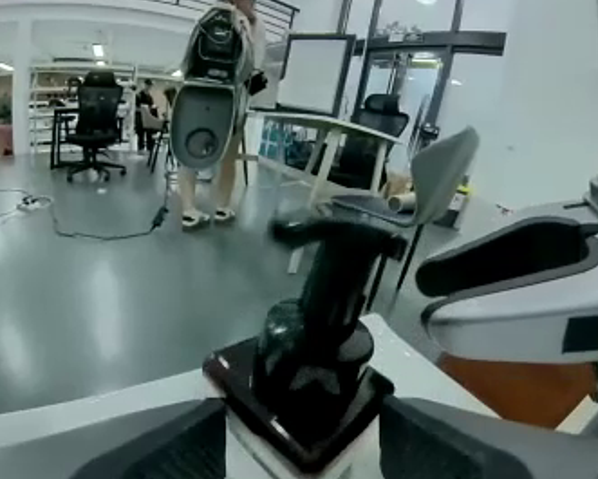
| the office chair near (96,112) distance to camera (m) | 2.4 |
